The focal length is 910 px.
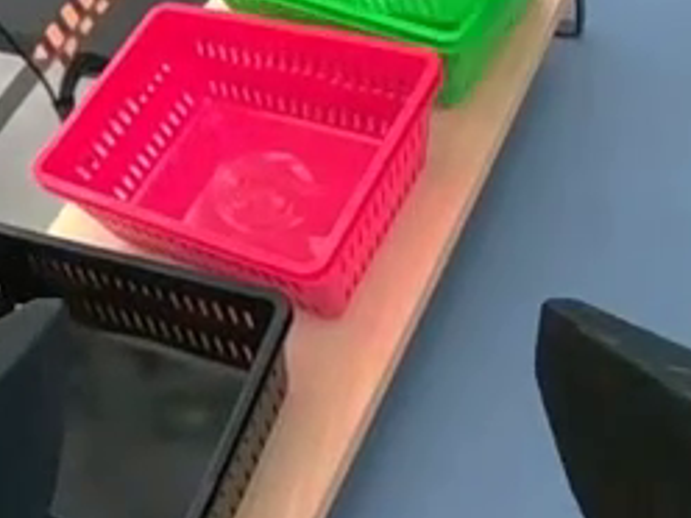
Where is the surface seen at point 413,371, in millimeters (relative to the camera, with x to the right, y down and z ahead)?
(29, 50, 420)

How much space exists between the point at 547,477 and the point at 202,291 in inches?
6.25

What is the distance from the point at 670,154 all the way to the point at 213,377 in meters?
0.242

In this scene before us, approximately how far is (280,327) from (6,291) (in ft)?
0.496

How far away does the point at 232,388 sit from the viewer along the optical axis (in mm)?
373

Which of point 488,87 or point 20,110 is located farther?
point 20,110

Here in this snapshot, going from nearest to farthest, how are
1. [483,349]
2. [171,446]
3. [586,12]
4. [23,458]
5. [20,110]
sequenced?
[23,458] → [171,446] → [483,349] → [586,12] → [20,110]

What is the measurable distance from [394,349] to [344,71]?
12.4 centimetres

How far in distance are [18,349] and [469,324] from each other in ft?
1.153

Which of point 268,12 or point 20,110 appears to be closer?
point 268,12

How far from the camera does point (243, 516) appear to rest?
13.79 inches

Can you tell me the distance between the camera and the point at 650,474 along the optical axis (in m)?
0.089

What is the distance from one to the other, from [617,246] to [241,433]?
8.18 inches

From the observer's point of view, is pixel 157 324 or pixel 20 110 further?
pixel 20 110

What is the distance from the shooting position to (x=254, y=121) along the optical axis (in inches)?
17.58

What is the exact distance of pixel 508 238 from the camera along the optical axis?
446 millimetres

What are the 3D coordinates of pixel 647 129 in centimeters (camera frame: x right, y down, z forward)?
(14.6, -6.4, 46.1)

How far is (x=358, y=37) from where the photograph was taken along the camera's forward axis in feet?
1.271

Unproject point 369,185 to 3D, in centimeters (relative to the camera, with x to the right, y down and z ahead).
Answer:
(0.8, -2.8, 34.8)

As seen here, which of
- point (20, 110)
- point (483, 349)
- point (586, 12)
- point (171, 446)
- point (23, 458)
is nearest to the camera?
point (23, 458)

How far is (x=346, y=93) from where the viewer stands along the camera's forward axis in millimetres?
411

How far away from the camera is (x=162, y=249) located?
1.271ft

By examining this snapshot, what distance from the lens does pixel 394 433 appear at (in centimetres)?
40.7
